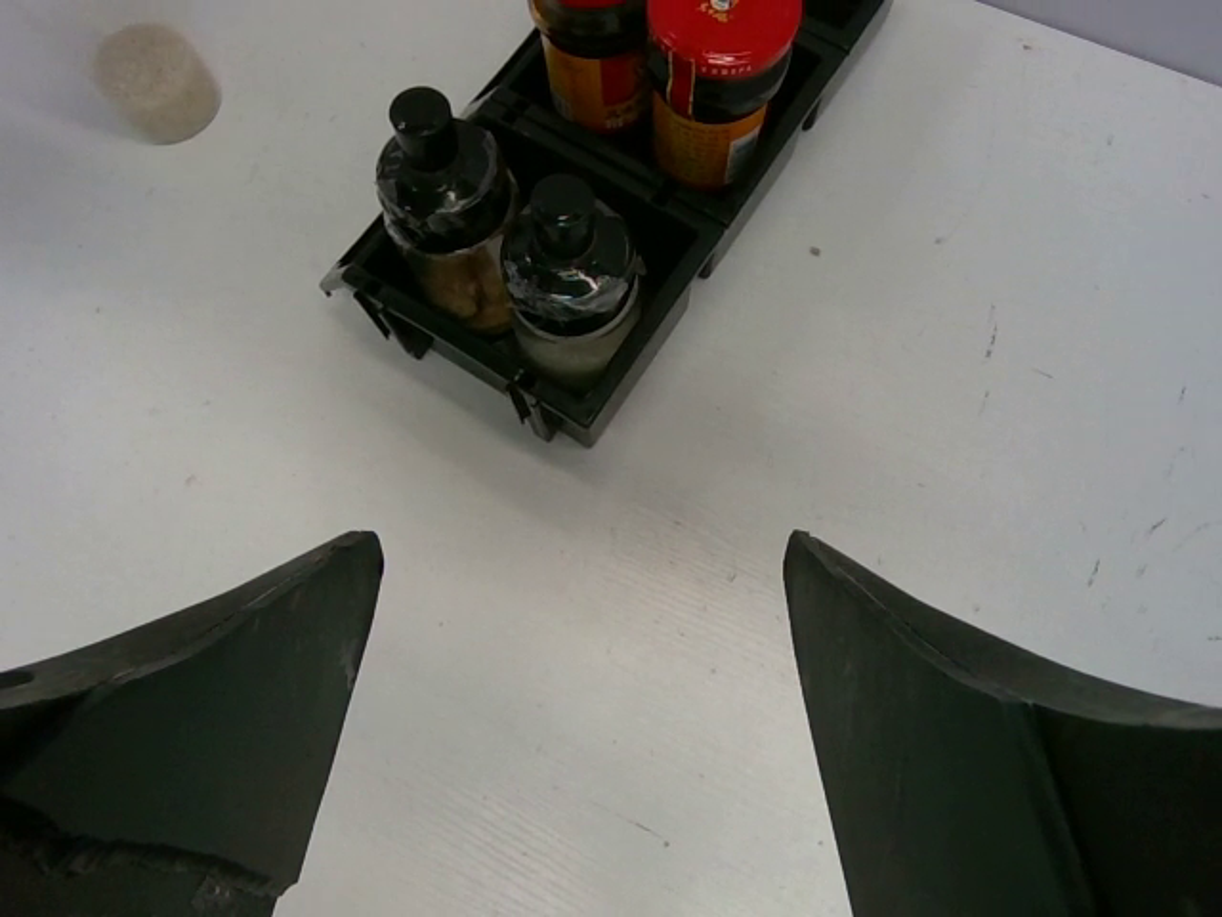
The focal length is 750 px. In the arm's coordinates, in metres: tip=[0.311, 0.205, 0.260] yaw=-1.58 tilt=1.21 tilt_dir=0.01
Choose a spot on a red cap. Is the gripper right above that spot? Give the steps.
Red cap: pixel (732, 39)
Spot straight below the gripper: (616, 652)
Offset right in the image ≈ 0.051 m
Offset up in the image ≈ 0.240 m
Image right, in the arm's axes = (cos(yaw), sin(yaw)) = (cos(-1.58), sin(-1.58)) = (-0.009, -1.000)
Image up, in the arm's axes = (-sin(yaw), cos(yaw)) = (1.000, -0.009)
Move = offset right * image right + offset up * image up = 0.051 * (-0.009, -1.000) + 0.240 * (1.000, -0.009) = (0.240, -0.053) m
Goal = tip + move = (0.311, 0.205) + (0.240, -0.053) = (0.551, 0.152) m
Distance to move = sqrt(0.240^2 + (-0.053)^2) = 0.246 m
Lined up (within 0.02 m)? 0.246 >= 0.02, so no
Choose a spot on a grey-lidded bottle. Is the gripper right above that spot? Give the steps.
Grey-lidded bottle: pixel (569, 262)
Spot straight below the gripper: (616, 652)
Offset right in the image ≈ -0.016 m
Offset up in the image ≈ 0.144 m
Image right, in the arm's axes = (cos(yaw), sin(yaw)) = (cos(-1.58), sin(-1.58)) = (-0.009, -1.000)
Image up, in the arm's axes = (-sin(yaw), cos(yaw)) = (1.000, -0.009)
Move = offset right * image right + offset up * image up = -0.016 * (-0.009, -1.000) + 0.144 * (1.000, -0.009) = (0.144, 0.015) m
Goal = tip + move = (0.311, 0.205) + (0.144, 0.015) = (0.455, 0.220) m
Distance to move = sqrt(0.144^2 + 0.015^2) = 0.145 m
Lined up (within 0.02 m)? 0.145 >= 0.02, so no
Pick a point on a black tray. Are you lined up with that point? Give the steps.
Black tray: pixel (684, 228)
Spot straight below the gripper: (616, 652)
Offset right in the image ≈ 0.033 m
Offset up in the image ≈ 0.192 m
Image right, in the arm's axes = (cos(yaw), sin(yaw)) = (cos(-1.58), sin(-1.58)) = (-0.009, -1.000)
Image up, in the arm's axes = (-sin(yaw), cos(yaw)) = (1.000, -0.009)
Move = offset right * image right + offset up * image up = 0.033 * (-0.009, -1.000) + 0.192 * (1.000, -0.009) = (0.192, -0.035) m
Goal = tip + move = (0.311, 0.205) + (0.192, -0.035) = (0.503, 0.170) m
Distance to move = sqrt(0.192^2 + (-0.035)^2) = 0.195 m
Lined up (within 0.02 m)? 0.195 >= 0.02, so no
